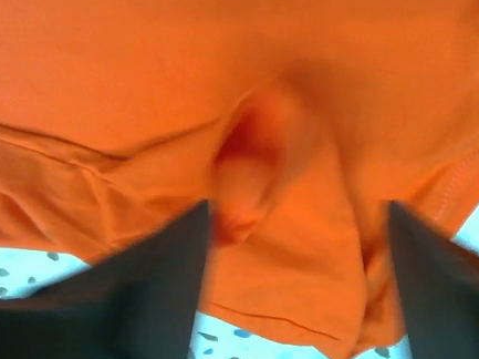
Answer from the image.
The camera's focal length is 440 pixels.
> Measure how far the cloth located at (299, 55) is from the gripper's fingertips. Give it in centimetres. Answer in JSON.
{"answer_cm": 10.7}
